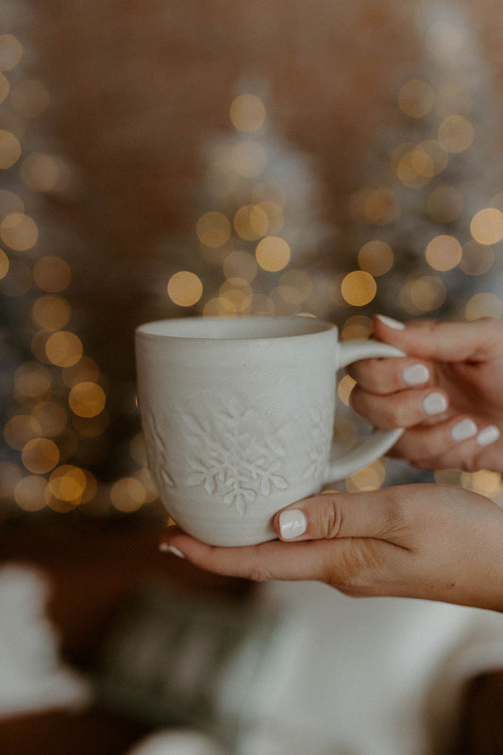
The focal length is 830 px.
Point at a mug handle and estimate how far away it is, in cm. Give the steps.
Position in the image: (377, 437)
Endpoints: (358, 471), (371, 340)
Apparent size = sqrt((371 - 358)^2 + (471 - 340)^2) = 132 px
Actual size ≈ 6.5 cm
Depth = focal length * actual size / apparent size = 830 * 6.5 / 132 = 40.9 cm
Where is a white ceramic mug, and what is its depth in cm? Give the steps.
Position in the image: (245, 419)
Endpoints: (159, 492), (376, 341)
Apparent size = sqrt((376 - 159)^2 + (492 - 341)^2) = 264 px
Actual size ≈ 11.3 cm
Depth = focal length * actual size / apparent size = 830 * 11.3 / 264 = 35.5 cm
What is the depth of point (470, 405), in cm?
52.3
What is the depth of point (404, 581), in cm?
40.7
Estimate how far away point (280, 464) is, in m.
0.36
